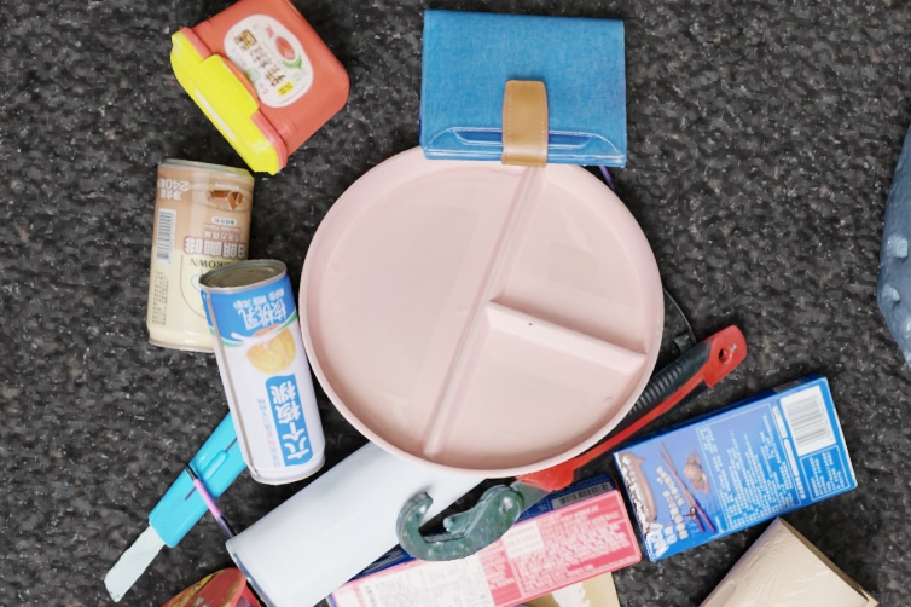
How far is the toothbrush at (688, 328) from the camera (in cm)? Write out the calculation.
Edge pixels: (608, 167), (688, 349)
Physical span parallel to the image plane ≈ 13.5 cm
Span in the image = √((688 − 608)² + (349 − 167)²) = 199 px
Focal length ≈ 1110 px
Distance from the camera = focal length × physical span ÷ span in the image = 1110 × 13.5 ÷ 199 = 75.3 cm
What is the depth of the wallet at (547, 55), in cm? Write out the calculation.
Edge pixels: (420, 90), (625, 90)
Physical span parallel to the image plane ≈ 13.2 cm
Span in the image = 625 − 420 = 205 px
Distance from the camera = focal length × physical span ÷ span in the image = 1110 × 13.2 ÷ 205 = 71.5 cm
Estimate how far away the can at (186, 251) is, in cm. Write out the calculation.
Edge pixels: (206, 162), (191, 351)
Physical span parallel to the image plane ≈ 12.1 cm
Span in the image = √((206 − 191)² + (351 − 162)²) = 190 px
Distance from the camera = focal length × physical span ÷ span in the image = 1110 × 12.1 ÷ 190 = 70.7 cm
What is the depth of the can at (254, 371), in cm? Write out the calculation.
Edge pixels: (237, 261), (291, 483)
Physical span parallel to the image plane ≈ 14.4 cm
Span in the image = √((291 − 237)² + (483 − 261)²) = 228 px
Distance from the camera = focal length × physical span ÷ span in the image = 1110 × 14.4 ÷ 228 = 70.1 cm
